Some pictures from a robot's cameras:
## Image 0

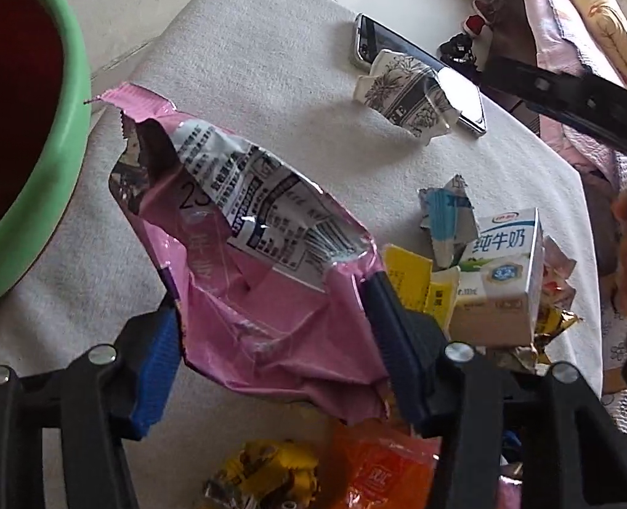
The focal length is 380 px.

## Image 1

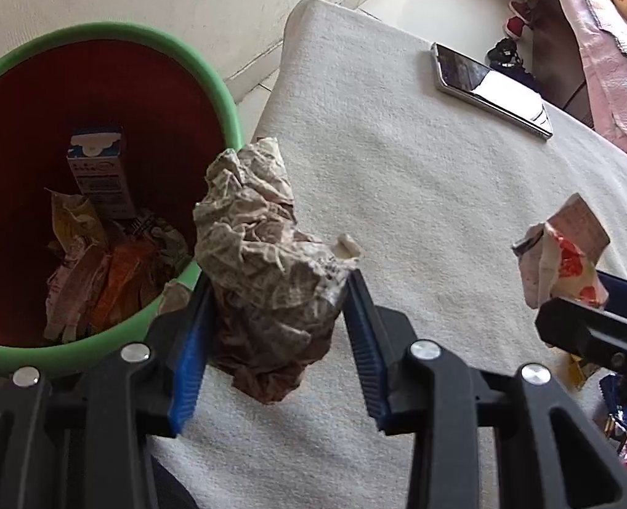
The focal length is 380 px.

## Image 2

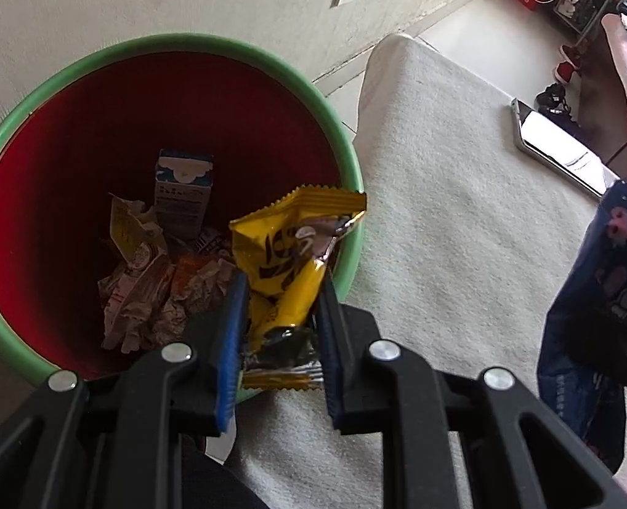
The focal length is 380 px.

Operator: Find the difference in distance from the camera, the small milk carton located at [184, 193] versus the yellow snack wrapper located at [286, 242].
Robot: The small milk carton located at [184, 193] is 0.196 metres farther back.
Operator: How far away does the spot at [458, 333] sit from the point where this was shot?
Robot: I'd say 0.240 metres.
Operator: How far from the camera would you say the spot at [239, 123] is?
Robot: The camera is 0.280 metres from the spot at [239, 123].
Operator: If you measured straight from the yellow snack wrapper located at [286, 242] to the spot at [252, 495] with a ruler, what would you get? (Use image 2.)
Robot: I get 0.129 metres.
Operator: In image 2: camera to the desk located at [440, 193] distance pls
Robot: The depth is 0.280 metres.
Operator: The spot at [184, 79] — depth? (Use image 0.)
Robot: I'd say 0.212 metres.
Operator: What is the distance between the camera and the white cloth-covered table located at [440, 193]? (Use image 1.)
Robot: It's 0.278 metres away.
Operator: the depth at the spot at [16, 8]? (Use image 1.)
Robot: Depth: 0.218 metres.
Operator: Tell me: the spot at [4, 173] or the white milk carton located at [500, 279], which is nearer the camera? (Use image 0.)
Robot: I'd say the white milk carton located at [500, 279].
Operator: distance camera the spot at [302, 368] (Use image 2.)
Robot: Around 0.122 metres.
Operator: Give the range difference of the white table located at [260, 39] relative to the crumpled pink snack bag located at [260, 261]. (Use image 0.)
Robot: By about 0.135 metres.
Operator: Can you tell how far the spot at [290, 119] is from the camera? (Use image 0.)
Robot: Looks like 0.239 metres.
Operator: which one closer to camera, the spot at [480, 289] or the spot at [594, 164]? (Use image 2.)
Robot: The spot at [480, 289], it seems.
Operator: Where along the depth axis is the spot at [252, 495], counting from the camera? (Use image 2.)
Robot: The depth is 0.156 metres.
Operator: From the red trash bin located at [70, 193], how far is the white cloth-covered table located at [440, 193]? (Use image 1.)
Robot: Close to 0.344 metres.
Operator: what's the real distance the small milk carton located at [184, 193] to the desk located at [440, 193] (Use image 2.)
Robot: My estimate is 0.218 metres.
